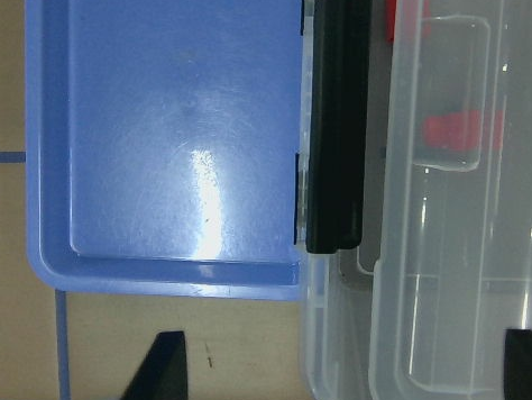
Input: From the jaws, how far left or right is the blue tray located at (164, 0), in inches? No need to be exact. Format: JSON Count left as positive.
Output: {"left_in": 5}
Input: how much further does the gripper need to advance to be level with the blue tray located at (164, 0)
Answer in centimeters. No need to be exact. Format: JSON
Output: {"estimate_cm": 31}
